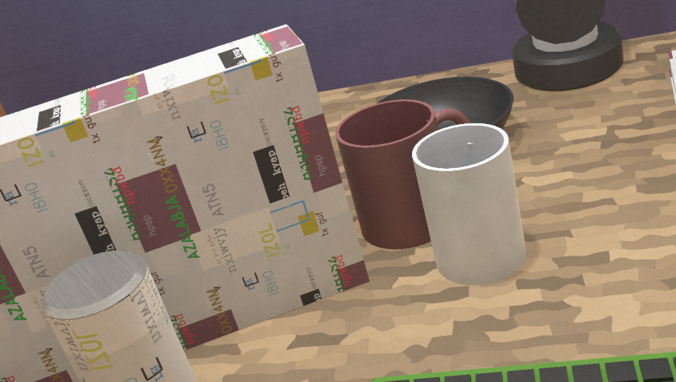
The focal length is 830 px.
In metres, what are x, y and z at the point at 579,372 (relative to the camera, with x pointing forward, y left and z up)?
(0.487, -0.141, -0.106)

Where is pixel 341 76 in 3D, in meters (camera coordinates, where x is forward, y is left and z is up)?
(1.206, -0.005, 0.167)

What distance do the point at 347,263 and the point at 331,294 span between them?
0.094ft

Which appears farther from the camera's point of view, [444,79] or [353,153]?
[444,79]

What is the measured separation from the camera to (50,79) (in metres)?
1.274

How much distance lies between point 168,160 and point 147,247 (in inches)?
2.63

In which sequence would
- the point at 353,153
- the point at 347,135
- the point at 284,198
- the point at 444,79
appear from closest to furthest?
the point at 284,198, the point at 353,153, the point at 347,135, the point at 444,79

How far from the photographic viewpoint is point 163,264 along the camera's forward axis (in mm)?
588

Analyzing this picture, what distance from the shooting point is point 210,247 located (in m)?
0.592

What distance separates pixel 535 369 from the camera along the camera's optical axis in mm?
501

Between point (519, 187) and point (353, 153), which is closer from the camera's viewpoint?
point (353, 153)

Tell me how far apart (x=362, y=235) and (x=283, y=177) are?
0.140m

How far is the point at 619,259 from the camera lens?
1.950ft

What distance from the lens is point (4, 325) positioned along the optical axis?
1.886 feet

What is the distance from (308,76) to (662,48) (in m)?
0.489

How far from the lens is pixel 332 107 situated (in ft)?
3.132

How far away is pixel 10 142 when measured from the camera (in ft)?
1.716
